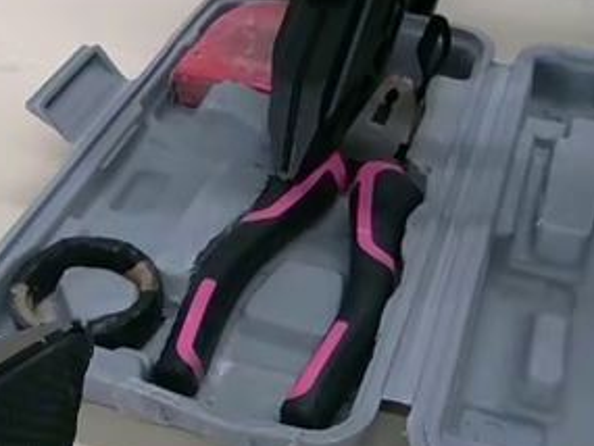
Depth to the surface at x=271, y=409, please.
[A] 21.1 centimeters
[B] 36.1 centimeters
[A]
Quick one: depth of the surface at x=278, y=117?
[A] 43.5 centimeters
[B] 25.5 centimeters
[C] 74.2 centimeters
[B]
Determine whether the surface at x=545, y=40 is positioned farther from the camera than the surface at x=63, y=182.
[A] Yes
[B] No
[A]
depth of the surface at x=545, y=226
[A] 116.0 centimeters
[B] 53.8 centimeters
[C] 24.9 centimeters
[C]
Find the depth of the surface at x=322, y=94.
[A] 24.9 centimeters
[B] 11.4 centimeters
[A]
